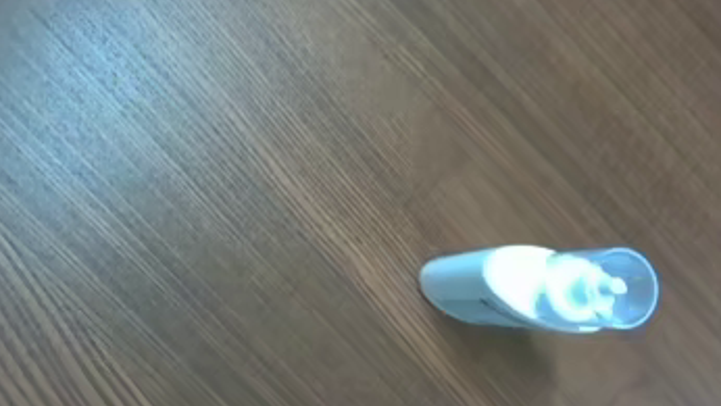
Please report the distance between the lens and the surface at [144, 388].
0.336m.
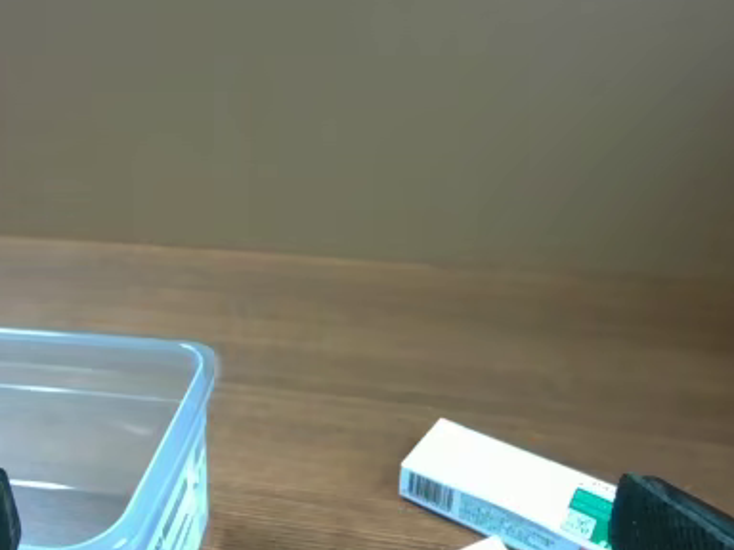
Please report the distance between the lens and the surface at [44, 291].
0.555m.
